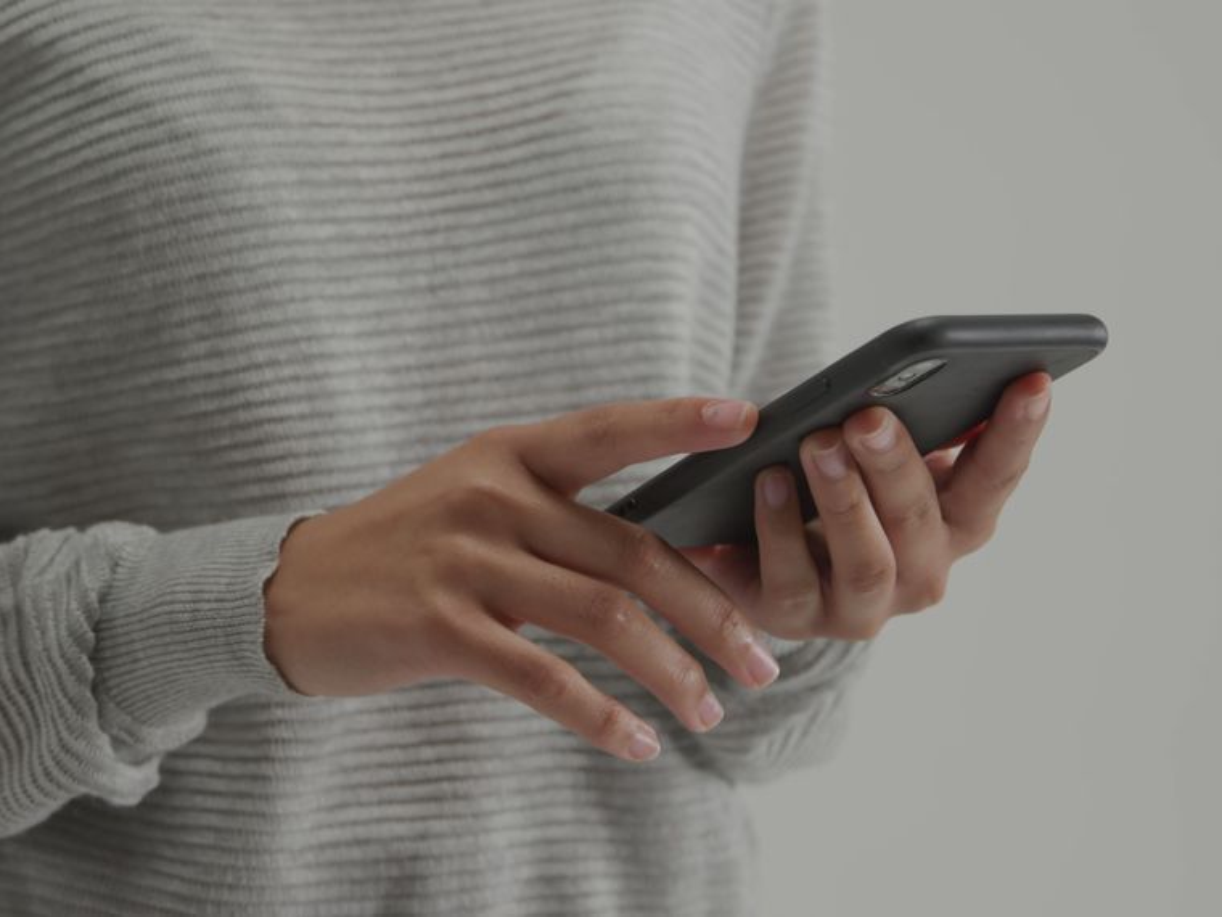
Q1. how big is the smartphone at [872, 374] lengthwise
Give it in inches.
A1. 5.6

